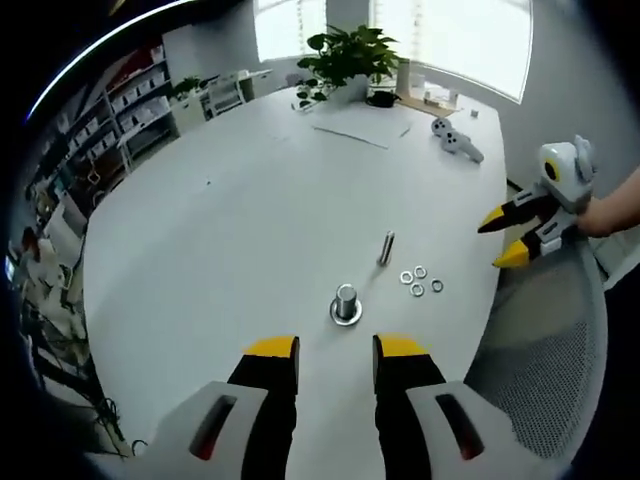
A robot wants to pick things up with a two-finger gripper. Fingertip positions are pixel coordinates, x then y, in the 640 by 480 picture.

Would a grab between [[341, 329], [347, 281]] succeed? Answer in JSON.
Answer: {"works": true}

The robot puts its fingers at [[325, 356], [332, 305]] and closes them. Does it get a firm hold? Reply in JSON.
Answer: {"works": false, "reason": "finger_hits_object"}

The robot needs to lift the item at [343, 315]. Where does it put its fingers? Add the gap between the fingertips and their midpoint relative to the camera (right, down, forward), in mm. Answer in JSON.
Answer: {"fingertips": [[327, 305], [364, 307]], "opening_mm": 39, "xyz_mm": [14, 66, 211]}

